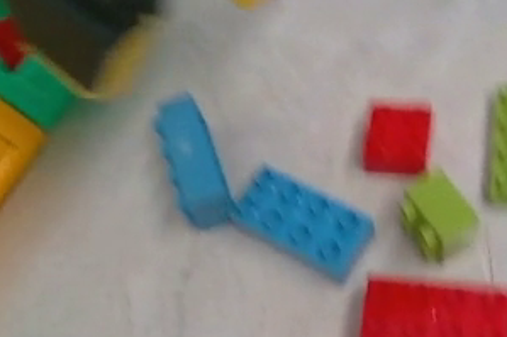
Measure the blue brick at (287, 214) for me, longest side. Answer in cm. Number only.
6.3
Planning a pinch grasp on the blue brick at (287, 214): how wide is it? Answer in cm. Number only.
3.2
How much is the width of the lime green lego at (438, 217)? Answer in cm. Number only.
3.1
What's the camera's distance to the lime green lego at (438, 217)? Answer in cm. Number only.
29.1
